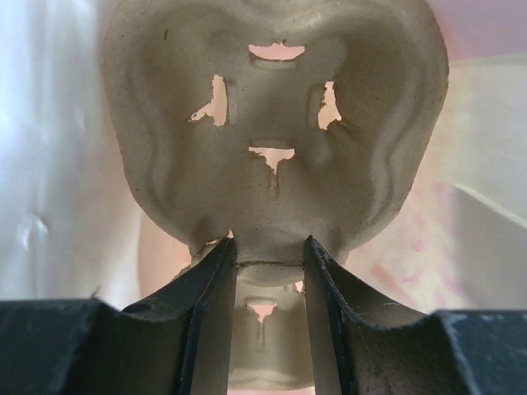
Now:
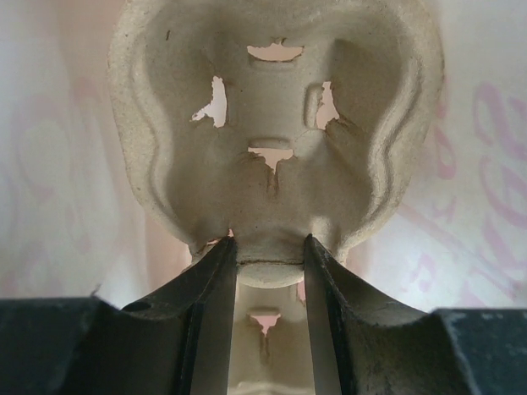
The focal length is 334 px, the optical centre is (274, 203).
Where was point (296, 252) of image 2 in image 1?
moved
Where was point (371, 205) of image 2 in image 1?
moved
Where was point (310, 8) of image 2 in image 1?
moved
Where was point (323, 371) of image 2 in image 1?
on the gripper
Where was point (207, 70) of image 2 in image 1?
moved
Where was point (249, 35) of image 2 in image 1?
moved
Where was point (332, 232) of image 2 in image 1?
moved
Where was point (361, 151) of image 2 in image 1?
moved
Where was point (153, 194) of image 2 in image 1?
moved
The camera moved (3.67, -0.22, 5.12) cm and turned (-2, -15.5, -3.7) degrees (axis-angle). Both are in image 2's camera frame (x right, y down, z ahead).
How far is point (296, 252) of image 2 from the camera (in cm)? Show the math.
In image 1: it moved, so can't triangulate
Depth ≈ 14.5 cm
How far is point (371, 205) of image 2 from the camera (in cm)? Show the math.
In image 1: it moved, so can't triangulate
Depth ≈ 13.0 cm
